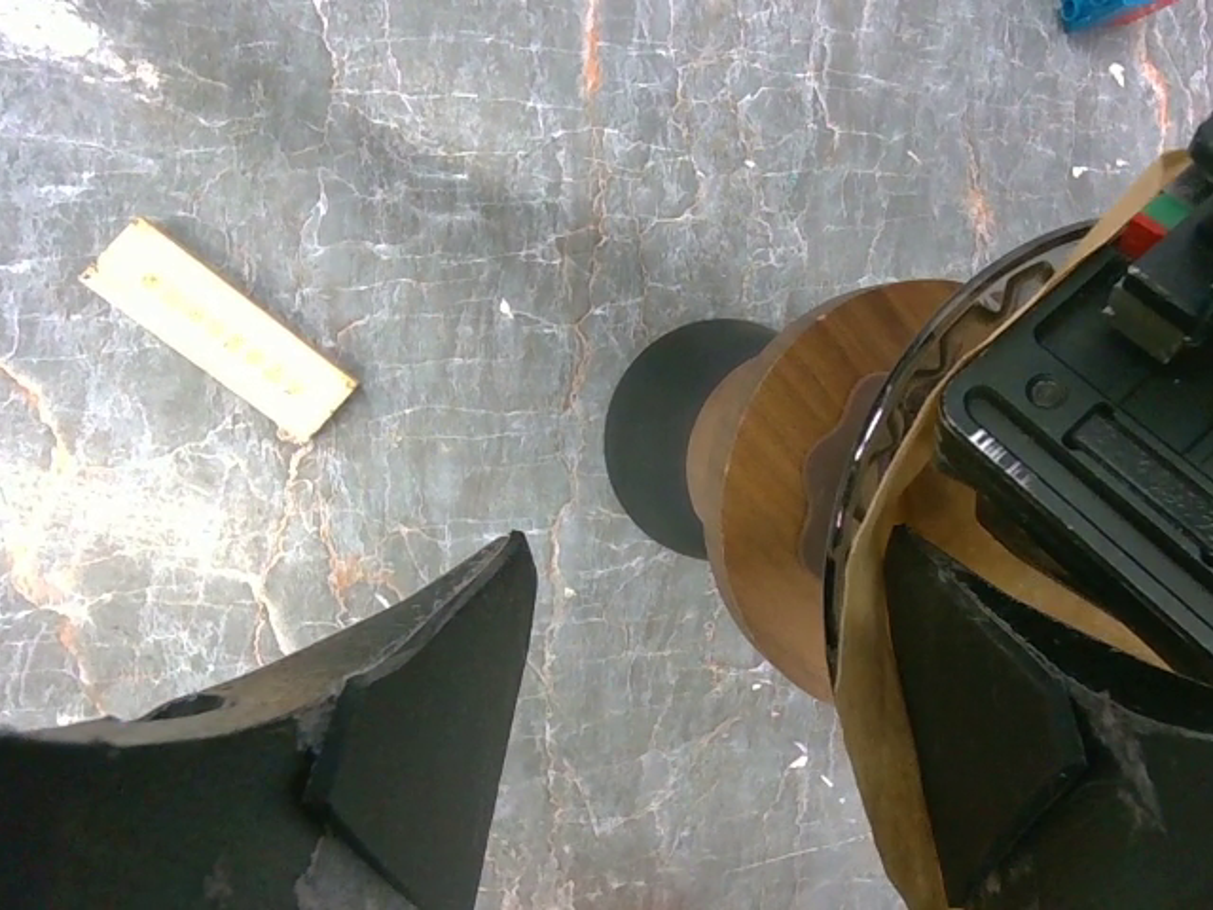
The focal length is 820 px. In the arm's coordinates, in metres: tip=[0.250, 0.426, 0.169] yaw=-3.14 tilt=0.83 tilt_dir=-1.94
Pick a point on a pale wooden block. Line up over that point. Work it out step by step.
Pale wooden block: at (148, 275)
Going straight down, the gripper lands at: (548, 451)
Offset right in the picture ≈ -0.117 m
Offset up in the picture ≈ 0.058 m
Picture right, in the arm's axes = (cos(yaw), sin(yaw)) = (cos(-3.14), sin(-3.14)) = (-1.000, -0.002)
Picture up, in the arm's axes = (-sin(yaw), cos(yaw)) = (0.002, -1.000)
Move = offset right × picture right + offset up × picture up = -0.117 × (-1.000, -0.002) + 0.058 × (0.002, -1.000) = (0.117, -0.058) m
Goal = tip + move = (0.250, 0.426) + (0.117, -0.058) = (0.367, 0.368) m
Distance to move = √(0.117² + (-0.058)²) = 0.131 m
Lined up already (within 0.02 m)? 0.131 ≥ 0.02, so no
